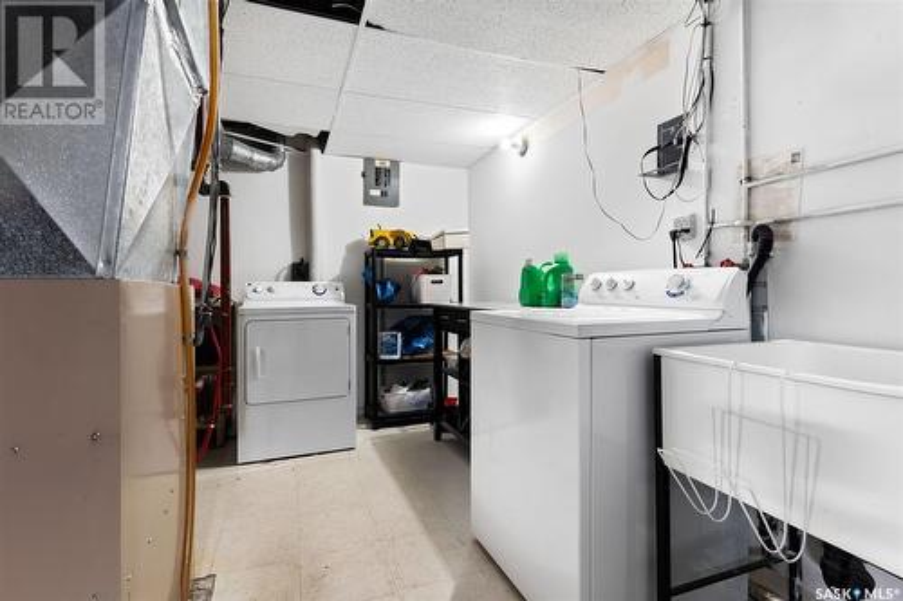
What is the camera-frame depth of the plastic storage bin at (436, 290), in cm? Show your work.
Edge pixels: (411, 287), (455, 287)
Physical span across the view ≈ 34.3 cm
Apparent span = 455 - 411 = 44 px
Focal length ≈ 430 px
Distance from the camera = focal length * physical span / apparent span = 430 * 34.3 / 44 = 335.2 cm
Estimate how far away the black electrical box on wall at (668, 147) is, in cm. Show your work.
Edge pixels: (674, 116), (670, 172)
Physical span across the view ≈ 23.9 cm
Apparent span = sqrt((674 - 670)^2 + (172 - 116)^2) = 56 px
Distance from the camera = focal length * physical span / apparent span = 430 * 23.9 / 56 = 183.5 cm
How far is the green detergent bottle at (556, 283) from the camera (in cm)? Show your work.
Edge pixels: (558, 253), (558, 307)
Physical span across the view ≈ 27.0 cm
Apparent span = 307 - 253 = 54 px
Distance from the camera = focal length * physical span / apparent span = 430 * 27.0 / 54 = 215.0 cm
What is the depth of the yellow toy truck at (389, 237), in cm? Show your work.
Edge pixels: (368, 237), (417, 238)
Physical span across the view ≈ 37.9 cm
Apparent span = sqrt((417 - 368)^2 + (238 - 237)^2) = 49 px
Distance from the camera = focal length * physical span / apparent span = 430 * 37.9 / 49 = 332.6 cm
